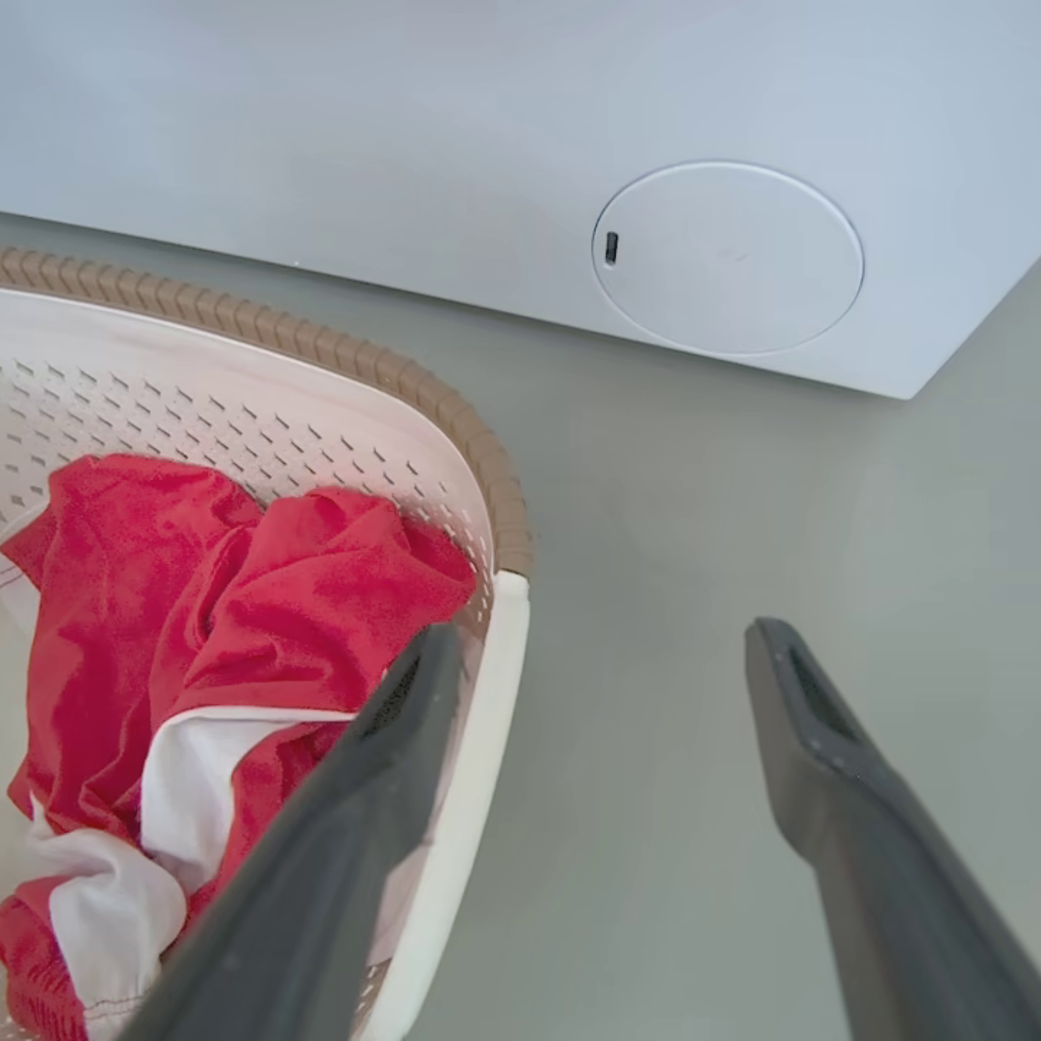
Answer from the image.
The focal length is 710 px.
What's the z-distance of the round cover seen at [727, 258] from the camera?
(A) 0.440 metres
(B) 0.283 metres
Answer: (B)
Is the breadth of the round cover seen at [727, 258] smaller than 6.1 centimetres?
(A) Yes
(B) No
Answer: (B)
